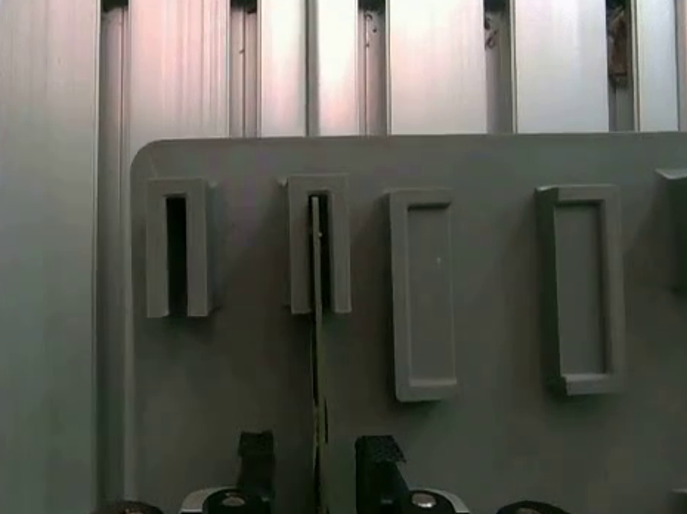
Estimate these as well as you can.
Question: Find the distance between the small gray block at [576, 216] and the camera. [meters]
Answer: 0.165 m

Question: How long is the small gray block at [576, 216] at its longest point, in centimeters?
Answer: 5.7 cm

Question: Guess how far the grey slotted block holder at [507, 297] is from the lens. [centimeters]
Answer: 17.0 cm

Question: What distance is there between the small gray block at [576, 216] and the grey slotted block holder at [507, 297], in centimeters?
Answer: 3.0 cm

